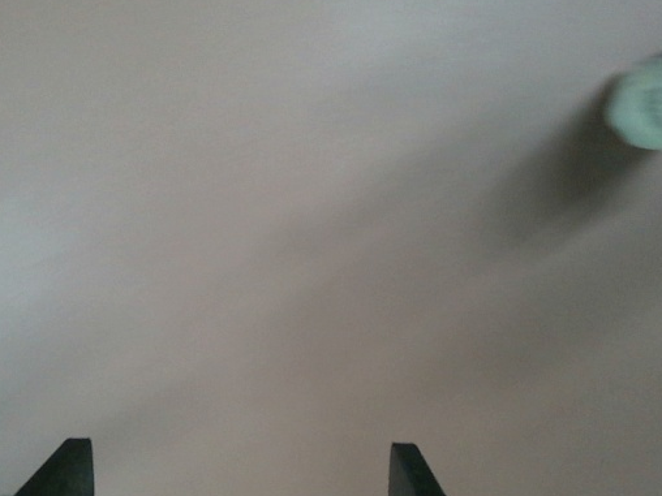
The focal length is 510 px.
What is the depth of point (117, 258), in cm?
40.1
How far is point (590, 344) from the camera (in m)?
0.458
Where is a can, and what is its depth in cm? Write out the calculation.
Pixel: (650, 99)
Edge pixels: (645, 59), (645, 149)
Size in pixels = 149 − 59 = 90 px
True size ≈ 7.2 cm
Depth = focal length × true size / size in pixels = 510 × 7.2 / 90 = 40.8 cm
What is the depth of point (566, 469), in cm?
48.5
